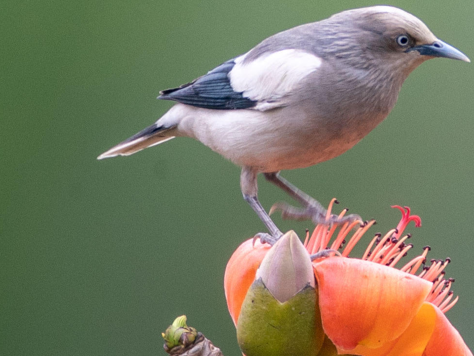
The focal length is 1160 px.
(1) Looking at this photo, what's the depth of point (282, 143)? Tell me briefly.
Solution: 56.7 cm or so.
(2) Depth estimate for the orange flower, please. Tell me briefly.
Solution: It's roughly 46.0 cm from the lens.
(3) depth from camera for the gray and white bird
Tell me briefly.
Solution: The camera is 56.4 cm from the gray and white bird.
(4) What is the depth value of point (291, 249)? Tell me briefly.
Solution: It's about 46.7 cm away.
